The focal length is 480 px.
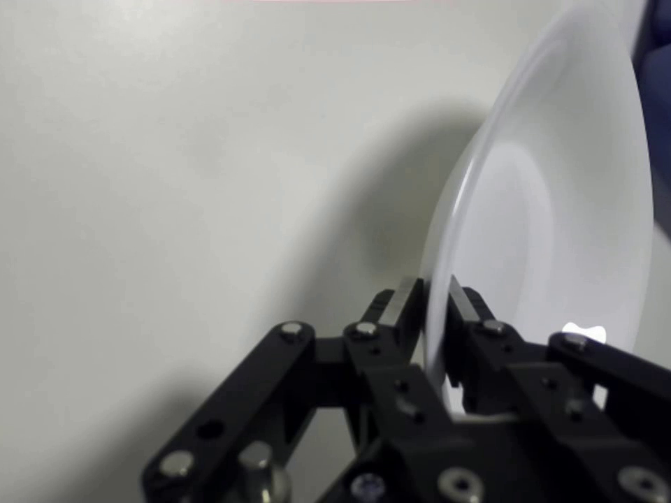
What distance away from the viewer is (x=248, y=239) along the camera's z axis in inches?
6.86

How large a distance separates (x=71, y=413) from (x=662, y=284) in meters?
0.429

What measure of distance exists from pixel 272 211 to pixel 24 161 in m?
0.079

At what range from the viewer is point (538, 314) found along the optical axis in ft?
0.818

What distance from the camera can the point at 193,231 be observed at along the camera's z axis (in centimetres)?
16.2

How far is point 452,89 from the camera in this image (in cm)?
23.4

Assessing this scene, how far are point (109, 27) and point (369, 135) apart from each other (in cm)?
10.4

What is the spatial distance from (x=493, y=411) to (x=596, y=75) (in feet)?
0.538

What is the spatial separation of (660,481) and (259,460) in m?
0.062

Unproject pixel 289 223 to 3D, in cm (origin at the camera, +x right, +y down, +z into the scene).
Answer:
(-1.8, -1.1, 18.4)

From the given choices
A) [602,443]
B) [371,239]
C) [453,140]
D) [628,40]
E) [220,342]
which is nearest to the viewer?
[602,443]

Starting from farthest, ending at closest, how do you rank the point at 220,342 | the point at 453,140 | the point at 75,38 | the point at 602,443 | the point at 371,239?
1. the point at 453,140
2. the point at 371,239
3. the point at 220,342
4. the point at 75,38
5. the point at 602,443

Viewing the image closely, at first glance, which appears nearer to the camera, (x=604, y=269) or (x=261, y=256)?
(x=261, y=256)

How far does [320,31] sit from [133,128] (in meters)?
0.084

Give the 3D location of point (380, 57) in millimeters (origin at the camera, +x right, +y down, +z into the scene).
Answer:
(19, -84, 206)

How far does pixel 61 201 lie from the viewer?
13.9cm

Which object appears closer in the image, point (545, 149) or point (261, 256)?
point (261, 256)

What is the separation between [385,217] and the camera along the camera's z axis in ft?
0.698

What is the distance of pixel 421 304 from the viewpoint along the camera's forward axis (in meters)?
0.158

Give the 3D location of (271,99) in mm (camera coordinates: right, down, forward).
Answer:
(-24, -56, 177)

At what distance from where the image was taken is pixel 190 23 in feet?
0.517

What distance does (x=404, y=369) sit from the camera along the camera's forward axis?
10.3cm
